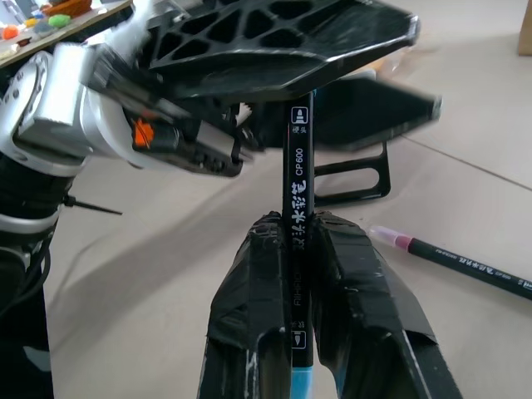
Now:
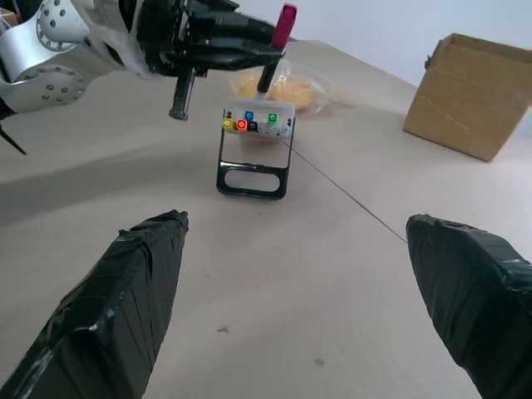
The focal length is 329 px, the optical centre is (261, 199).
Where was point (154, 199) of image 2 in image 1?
[235, 234]
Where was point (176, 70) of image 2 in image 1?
moved
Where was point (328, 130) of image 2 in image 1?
[415, 87]
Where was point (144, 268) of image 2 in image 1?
on the gripper
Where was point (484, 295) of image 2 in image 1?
on the gripper
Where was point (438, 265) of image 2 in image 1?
on the gripper
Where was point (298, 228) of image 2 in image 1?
[420, 229]
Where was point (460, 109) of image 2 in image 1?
out of view
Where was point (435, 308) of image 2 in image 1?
on the gripper
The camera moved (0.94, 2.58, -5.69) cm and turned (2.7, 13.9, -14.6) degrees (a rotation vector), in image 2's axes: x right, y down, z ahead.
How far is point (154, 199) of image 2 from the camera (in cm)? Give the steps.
In image 1: (235, 234)
Lens distortion: small
Without the rotation = (235, 234) rotated by (-2.7, -13.9, 14.6) degrees = (141, 233)
Parallax in y = 233 - 199 = 34 px
Pixels from centre = 233 - 199 = 34 px
Depth = (focal length * move down - pixels from centre * move ahead) / parallax = (329 * 2.58 - 34 * (-5.69)) / 34 = (848.82 - (-193.46)) / 34 = 1042.28 / 34 = 30.7 cm
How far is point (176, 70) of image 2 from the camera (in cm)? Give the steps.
In image 1: it moved, so can't triangulate
Depth ~ 24.5 cm
